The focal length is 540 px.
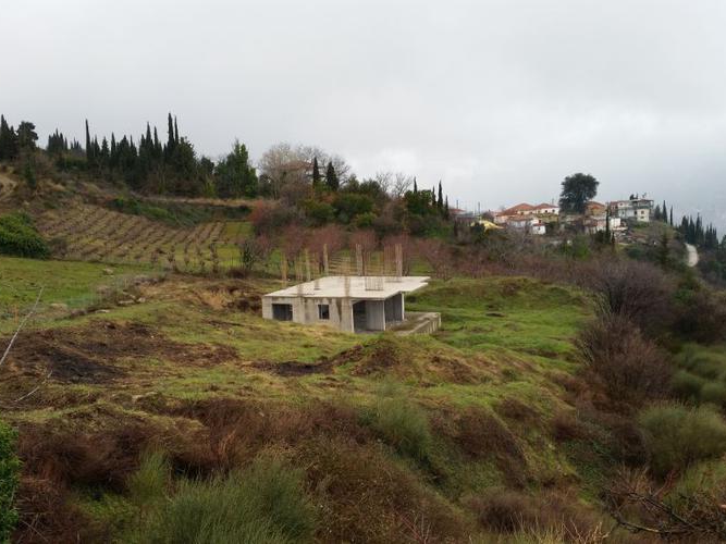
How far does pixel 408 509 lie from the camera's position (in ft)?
20.2

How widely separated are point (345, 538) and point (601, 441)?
9.24 m

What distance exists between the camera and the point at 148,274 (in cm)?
2536

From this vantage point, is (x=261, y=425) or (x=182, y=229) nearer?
(x=261, y=425)

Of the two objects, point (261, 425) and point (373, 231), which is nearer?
point (261, 425)

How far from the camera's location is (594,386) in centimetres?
1645

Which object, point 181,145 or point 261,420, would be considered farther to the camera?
point 181,145

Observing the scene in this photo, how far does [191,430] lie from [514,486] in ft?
18.5

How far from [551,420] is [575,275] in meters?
28.9

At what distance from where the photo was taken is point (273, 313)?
74.3 feet

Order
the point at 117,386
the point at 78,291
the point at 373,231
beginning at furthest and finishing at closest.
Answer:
the point at 373,231 > the point at 78,291 > the point at 117,386

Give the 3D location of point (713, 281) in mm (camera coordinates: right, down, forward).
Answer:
(37815, 998, 58574)

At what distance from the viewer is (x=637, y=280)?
2819cm

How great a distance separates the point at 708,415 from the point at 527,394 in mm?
3838

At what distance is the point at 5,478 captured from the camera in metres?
3.74

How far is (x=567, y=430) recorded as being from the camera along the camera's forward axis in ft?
40.3

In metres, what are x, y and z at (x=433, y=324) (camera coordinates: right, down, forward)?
(3.25, 2.42, 24.96)

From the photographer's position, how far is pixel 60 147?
244 feet

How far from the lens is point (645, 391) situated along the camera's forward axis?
629 inches

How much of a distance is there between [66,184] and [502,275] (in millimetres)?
37305

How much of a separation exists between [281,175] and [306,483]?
210 feet

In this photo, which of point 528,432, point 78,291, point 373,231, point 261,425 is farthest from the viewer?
point 373,231

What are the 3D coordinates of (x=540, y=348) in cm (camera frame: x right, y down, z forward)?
(664, 287, 2034)
